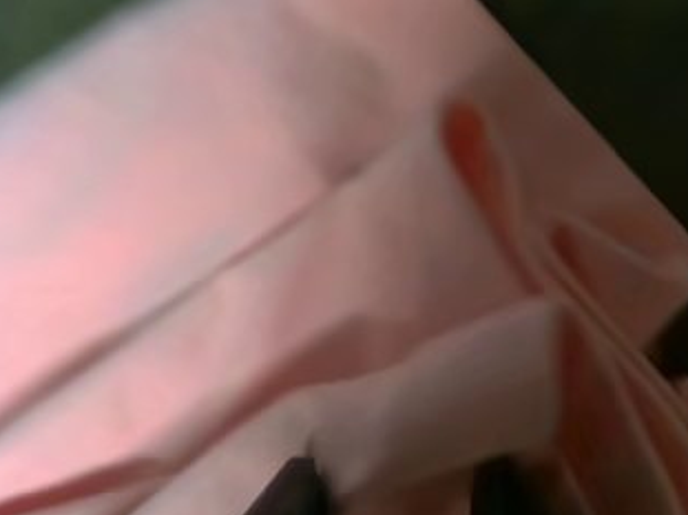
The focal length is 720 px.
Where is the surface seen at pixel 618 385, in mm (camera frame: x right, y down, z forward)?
(38, 18, 98)

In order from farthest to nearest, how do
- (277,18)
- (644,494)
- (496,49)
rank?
(277,18), (496,49), (644,494)

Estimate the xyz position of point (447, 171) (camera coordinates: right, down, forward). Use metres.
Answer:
(0.017, -0.014, 0.118)

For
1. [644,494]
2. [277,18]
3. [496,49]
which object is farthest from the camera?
[277,18]

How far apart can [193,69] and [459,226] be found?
6.9 centimetres

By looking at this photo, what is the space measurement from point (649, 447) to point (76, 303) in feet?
0.382

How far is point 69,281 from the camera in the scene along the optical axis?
0.158 metres

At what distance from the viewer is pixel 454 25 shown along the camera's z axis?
0.406 feet

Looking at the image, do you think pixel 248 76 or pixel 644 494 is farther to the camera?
pixel 248 76

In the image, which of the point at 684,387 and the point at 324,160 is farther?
the point at 324,160

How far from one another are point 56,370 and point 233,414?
4.6 cm

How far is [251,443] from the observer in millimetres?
130

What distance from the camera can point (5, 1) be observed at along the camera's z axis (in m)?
0.183

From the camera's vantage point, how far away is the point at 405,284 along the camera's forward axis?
0.392 ft

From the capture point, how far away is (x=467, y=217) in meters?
0.115

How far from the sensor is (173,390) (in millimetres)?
140

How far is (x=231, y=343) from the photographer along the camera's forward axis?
13.5cm

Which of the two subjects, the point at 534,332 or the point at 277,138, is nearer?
the point at 534,332

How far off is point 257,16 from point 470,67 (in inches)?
1.85

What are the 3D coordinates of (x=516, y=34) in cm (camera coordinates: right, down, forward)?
(2.9, -3.8, 11.9)

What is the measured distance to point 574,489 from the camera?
0.318ft

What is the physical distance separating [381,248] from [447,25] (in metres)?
0.041
